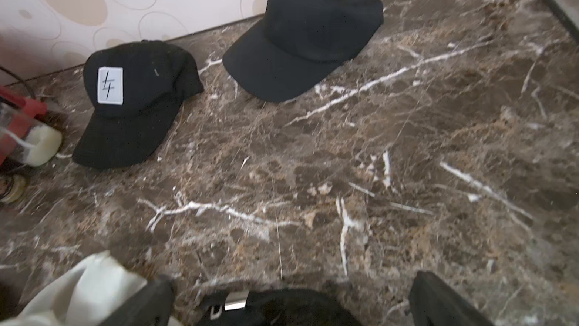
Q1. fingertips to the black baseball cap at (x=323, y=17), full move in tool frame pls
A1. Right 34mm, up 82mm, forward 279mm

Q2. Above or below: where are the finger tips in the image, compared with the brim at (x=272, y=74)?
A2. Below

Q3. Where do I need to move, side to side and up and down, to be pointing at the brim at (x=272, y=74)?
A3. Left 35mm, up 14mm

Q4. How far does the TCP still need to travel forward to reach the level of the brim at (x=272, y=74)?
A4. 293mm

